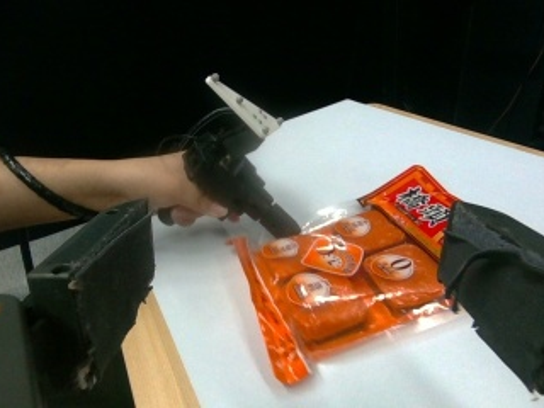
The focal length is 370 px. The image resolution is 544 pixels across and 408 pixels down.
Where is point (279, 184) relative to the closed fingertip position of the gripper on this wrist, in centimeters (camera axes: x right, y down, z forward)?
(0.5, -3.4, 40.3)

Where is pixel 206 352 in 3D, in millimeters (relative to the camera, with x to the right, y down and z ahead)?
(-54, 122, 302)

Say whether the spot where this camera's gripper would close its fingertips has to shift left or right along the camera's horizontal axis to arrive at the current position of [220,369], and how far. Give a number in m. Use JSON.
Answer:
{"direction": "left", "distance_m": 0.045}

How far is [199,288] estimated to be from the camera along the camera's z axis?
1.201 ft

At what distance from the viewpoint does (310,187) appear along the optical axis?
19.65 inches

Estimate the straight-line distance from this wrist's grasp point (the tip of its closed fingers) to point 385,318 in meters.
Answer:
0.220

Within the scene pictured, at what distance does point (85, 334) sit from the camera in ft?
0.220

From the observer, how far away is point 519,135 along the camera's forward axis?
153.1 centimetres

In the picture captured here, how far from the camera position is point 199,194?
0.375m

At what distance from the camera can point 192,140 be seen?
35.5 cm

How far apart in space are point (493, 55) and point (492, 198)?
1208 millimetres

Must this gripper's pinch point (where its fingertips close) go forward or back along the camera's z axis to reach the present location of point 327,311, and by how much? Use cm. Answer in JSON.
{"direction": "forward", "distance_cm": 18.6}

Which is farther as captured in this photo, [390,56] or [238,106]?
[390,56]

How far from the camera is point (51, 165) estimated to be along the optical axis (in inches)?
13.87

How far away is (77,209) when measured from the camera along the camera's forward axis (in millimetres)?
359

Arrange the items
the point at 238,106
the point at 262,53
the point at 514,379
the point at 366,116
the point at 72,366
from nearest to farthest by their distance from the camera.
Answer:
the point at 72,366
the point at 514,379
the point at 238,106
the point at 366,116
the point at 262,53

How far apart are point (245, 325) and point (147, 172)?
0.586ft

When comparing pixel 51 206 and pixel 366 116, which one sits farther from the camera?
pixel 366 116

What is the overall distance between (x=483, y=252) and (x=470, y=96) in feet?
5.308

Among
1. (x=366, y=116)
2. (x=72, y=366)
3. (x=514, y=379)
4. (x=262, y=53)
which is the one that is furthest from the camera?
(x=262, y=53)

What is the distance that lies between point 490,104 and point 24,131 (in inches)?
65.07

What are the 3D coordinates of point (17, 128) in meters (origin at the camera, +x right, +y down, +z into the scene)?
(-0.759, -0.226, 1.070)

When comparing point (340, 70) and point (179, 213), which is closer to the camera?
point (179, 213)

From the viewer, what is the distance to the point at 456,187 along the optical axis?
45.2cm

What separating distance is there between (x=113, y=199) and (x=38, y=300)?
0.329 meters

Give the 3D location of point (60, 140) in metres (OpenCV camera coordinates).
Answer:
(-0.665, -0.201, 1.132)
